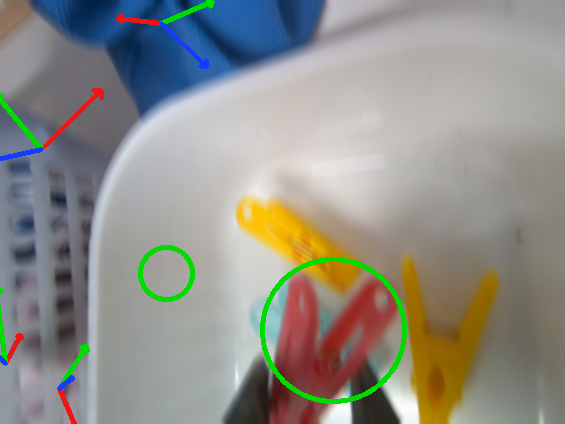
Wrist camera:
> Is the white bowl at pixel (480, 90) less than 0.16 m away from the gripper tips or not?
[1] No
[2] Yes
[2] Yes
